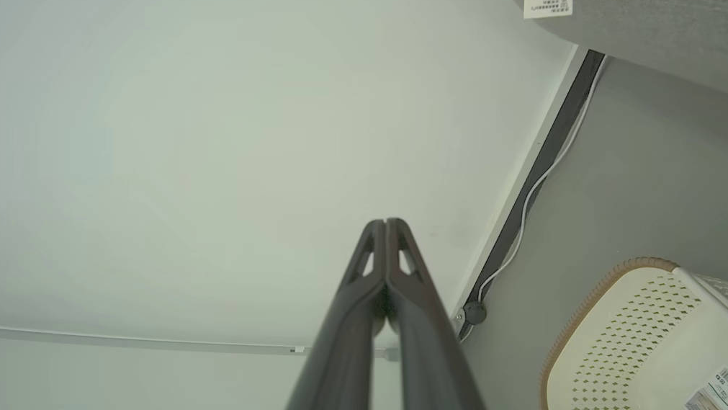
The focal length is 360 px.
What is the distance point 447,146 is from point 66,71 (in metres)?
0.617

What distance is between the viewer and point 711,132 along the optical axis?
404 millimetres

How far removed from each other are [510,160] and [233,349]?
0.768 meters

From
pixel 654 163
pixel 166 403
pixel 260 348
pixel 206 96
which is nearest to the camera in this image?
pixel 654 163

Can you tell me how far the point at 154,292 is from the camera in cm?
76.4

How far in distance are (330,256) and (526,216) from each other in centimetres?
42.2

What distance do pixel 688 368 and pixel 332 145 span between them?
58.6 cm

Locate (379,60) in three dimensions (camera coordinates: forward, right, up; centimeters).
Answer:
(55.7, 2.6, 22.9)

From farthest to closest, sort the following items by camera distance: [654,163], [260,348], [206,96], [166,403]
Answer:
[260,348]
[166,403]
[206,96]
[654,163]

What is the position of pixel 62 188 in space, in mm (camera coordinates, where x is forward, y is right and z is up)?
(616, -524, 29)

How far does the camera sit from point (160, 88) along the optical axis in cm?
54.5

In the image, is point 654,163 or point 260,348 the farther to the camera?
point 260,348

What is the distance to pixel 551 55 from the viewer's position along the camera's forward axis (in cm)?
57.6

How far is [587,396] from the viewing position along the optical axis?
1.529 feet

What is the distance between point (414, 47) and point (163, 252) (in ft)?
1.994

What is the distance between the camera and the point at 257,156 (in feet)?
2.047

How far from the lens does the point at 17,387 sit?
707 mm

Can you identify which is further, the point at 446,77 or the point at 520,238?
the point at 520,238

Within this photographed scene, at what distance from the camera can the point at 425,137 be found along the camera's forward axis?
63.8 cm

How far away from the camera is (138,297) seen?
2.519ft

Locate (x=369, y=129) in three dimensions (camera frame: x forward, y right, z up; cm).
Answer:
(61.9, 1.1, 13.2)

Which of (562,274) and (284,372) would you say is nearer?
(562,274)

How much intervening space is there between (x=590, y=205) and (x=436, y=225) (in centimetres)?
28.6
